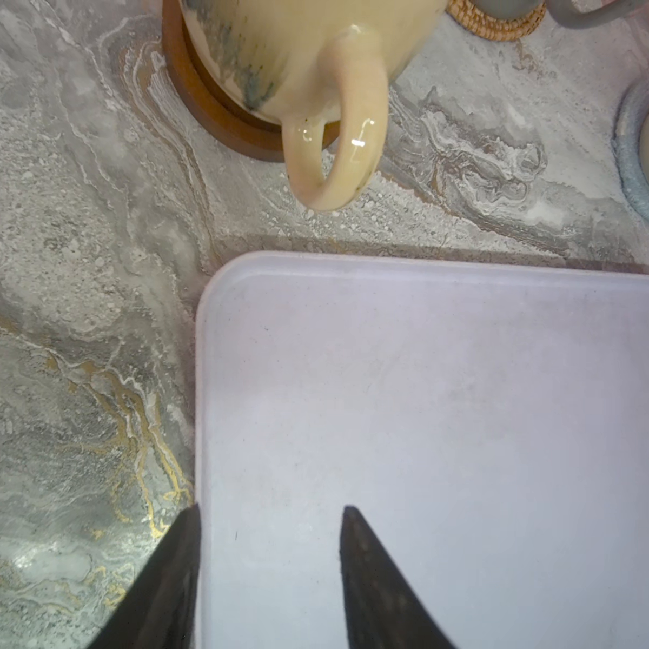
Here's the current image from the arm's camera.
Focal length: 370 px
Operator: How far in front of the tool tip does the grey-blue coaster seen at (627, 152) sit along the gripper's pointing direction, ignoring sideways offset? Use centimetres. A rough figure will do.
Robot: Measured along the approach axis, the fingertips are short of the grey-blue coaster seen at (627, 152) by 23 centimetres.
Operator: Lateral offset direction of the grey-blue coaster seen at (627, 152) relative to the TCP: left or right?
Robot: For alignment with the grey-blue coaster seen at (627, 152), the direction of travel is right.
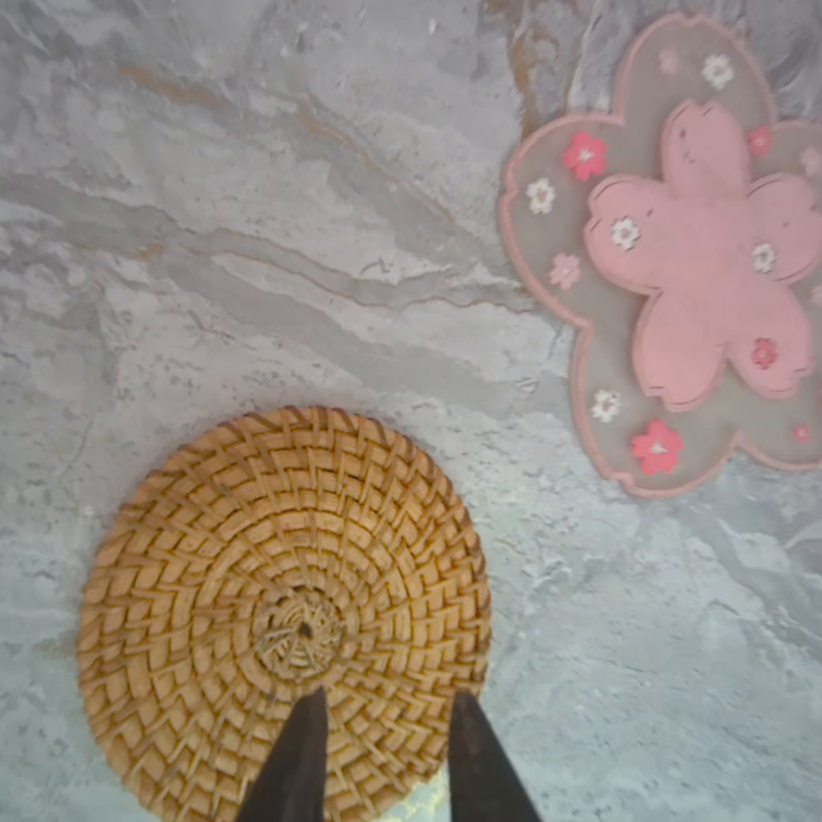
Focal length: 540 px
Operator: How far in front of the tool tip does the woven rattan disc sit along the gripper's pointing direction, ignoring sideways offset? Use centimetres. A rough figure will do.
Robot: Measured along the approach axis, the fingertips are short of the woven rattan disc by 4 centimetres.
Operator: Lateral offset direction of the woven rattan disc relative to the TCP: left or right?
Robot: For alignment with the woven rattan disc, the direction of travel is left.
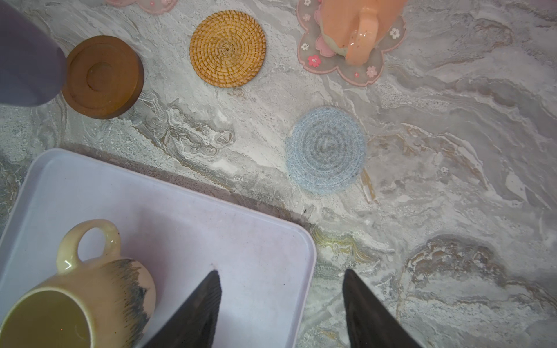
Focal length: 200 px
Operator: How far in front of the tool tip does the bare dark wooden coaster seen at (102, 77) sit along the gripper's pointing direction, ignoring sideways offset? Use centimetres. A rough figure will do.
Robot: Measured along the approach axis, the fingertips are short of the bare dark wooden coaster seen at (102, 77) by 23 centimetres.
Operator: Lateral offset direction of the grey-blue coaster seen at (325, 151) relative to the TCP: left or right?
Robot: For alignment with the grey-blue coaster seen at (325, 151), the direction of travel is right.
